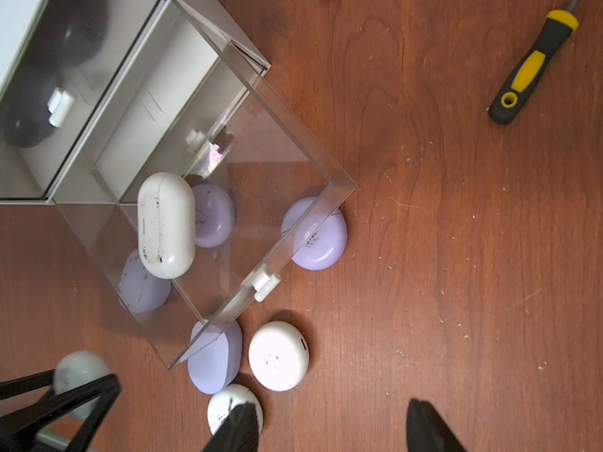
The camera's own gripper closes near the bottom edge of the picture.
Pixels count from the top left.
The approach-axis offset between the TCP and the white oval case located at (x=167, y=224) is 13.1 centimeters.
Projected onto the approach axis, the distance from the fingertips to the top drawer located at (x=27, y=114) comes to 11.6 centimeters.
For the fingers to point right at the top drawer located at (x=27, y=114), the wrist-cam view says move up.
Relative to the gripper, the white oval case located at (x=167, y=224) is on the left.
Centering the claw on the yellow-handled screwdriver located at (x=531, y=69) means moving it 10.8 centimeters right and 8.0 centimeters up.
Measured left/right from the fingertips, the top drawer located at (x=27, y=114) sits 16.0 centimeters left.
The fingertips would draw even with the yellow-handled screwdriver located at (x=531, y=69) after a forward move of 14.5 centimeters.
